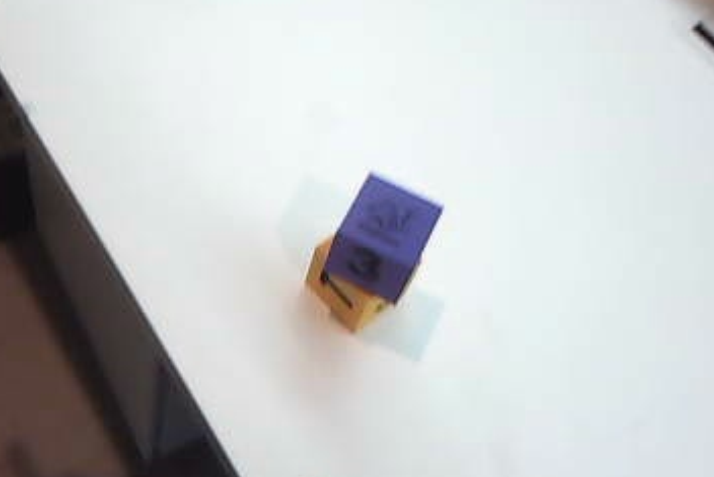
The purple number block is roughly five centimetres across.
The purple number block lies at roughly fifty-three centimetres from the camera.
